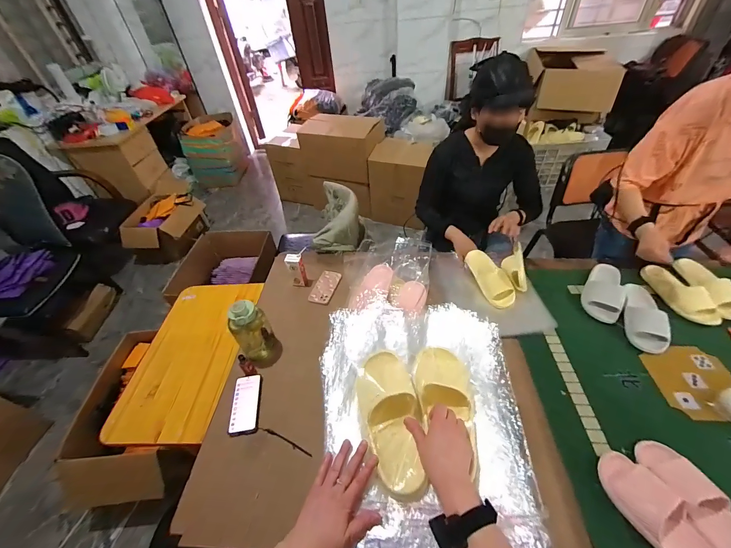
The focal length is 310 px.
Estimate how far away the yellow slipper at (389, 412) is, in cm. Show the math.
Edge pixels: (378, 352), (404, 496)
Physical size parallel to the image plane ≈ 26.6 cm
Size in the image = √((404 − 378)² + (496 − 352)²) = 146 px
Depth = focal length × physical size ÷ size in the image = 310 × 26.6 ÷ 146 = 56.5 cm
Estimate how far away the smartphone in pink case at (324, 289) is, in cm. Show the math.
Edge pixels: (332, 271), (316, 303)
Physical size parallel to the image plane ≈ 14.0 cm
Size in the image = √((332 − 316)² + (303 − 271)²) = 36 px
Depth = focal length × physical size ÷ size in the image = 310 × 14.0 ÷ 36 = 120.6 cm
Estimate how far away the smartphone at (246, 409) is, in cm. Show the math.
Edge pixels: (247, 375), (242, 435)
Physical size parallel to the image plane ≈ 17.2 cm
Size in the image = √((247 − 242)² + (435 − 375)²) = 60 px
Depth = focal length × physical size ÷ size in the image = 310 × 17.2 ÷ 60 = 88.9 cm
